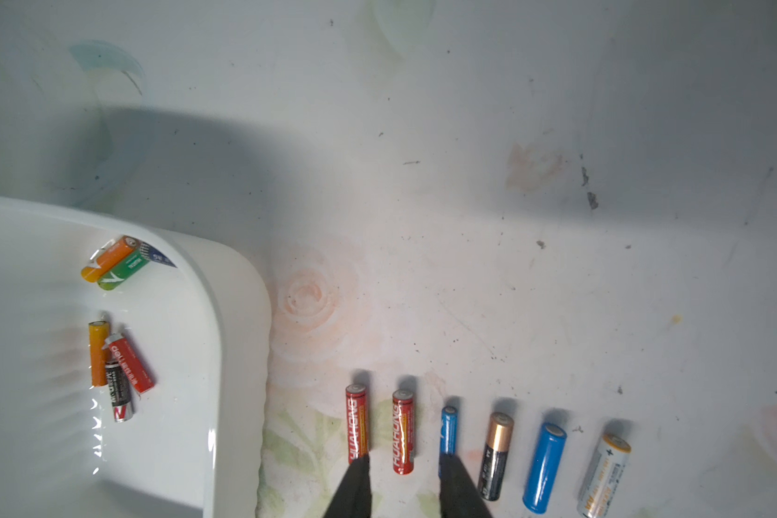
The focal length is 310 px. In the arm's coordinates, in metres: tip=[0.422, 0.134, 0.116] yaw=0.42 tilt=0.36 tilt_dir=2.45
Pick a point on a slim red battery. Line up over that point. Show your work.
Slim red battery: pixel (357, 393)
Where the gripper would land: (422, 349)
Offset right in the picture ~ -0.039 m
Offset up in the picture ~ -0.024 m
Picture right, in the arm's axes = (cos(yaw), sin(yaw)) = (cos(0.42), sin(0.42)) = (0.913, 0.408)
Picture up, in the arm's axes = (-sin(yaw), cos(yaw)) = (-0.408, 0.913)
Move = offset right * picture right + offset up * picture up = -0.039 * (0.913, 0.408) + (-0.024) * (-0.408, 0.913) = (-0.026, -0.038) m
Goal = tip + move = (0.422, 0.134) + (-0.026, -0.038) = (0.396, 0.096) m
Length of the move = sqrt((-0.026)**2 + (-0.038)**2) = 0.046 m
Already lined up (within 0.02 m)? 0.046 >= 0.02, so no
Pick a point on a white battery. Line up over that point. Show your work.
White battery: pixel (612, 453)
Where the gripper would land: (422, 349)
Offset right in the picture ~ 0.108 m
Offset up in the picture ~ -0.046 m
Picture right, in the arm's axes = (cos(yaw), sin(yaw)) = (cos(0.42), sin(0.42)) = (0.913, 0.408)
Picture up, in the arm's axes = (-sin(yaw), cos(yaw)) = (-0.408, 0.913)
Move = offset right * picture right + offset up * picture up = 0.108 * (0.913, 0.408) + (-0.046) * (-0.408, 0.913) = (0.117, 0.002) m
Goal = tip + move = (0.422, 0.134) + (0.117, 0.002) = (0.539, 0.136) m
Length of the move = sqrt(0.117**2 + 0.002**2) = 0.117 m
Already lined up (within 0.02 m)? 0.117 >= 0.02, so no
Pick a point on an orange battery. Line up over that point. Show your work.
Orange battery: pixel (99, 329)
Where the gripper would land: (422, 349)
Offset right in the picture ~ -0.225 m
Offset up in the picture ~ 0.004 m
Picture right, in the arm's axes = (cos(yaw), sin(yaw)) = (cos(0.42), sin(0.42)) = (0.913, 0.408)
Picture up, in the arm's axes = (-sin(yaw), cos(yaw)) = (-0.408, 0.913)
Move = offset right * picture right + offset up * picture up = -0.225 * (0.913, 0.408) + 0.004 * (-0.408, 0.913) = (-0.207, -0.088) m
Goal = tip + move = (0.422, 0.134) + (-0.207, -0.088) = (0.215, 0.046) m
Length of the move = sqrt((-0.207)**2 + (-0.088)**2) = 0.225 m
Already lined up (within 0.02 m)? 0.225 >= 0.02, so no
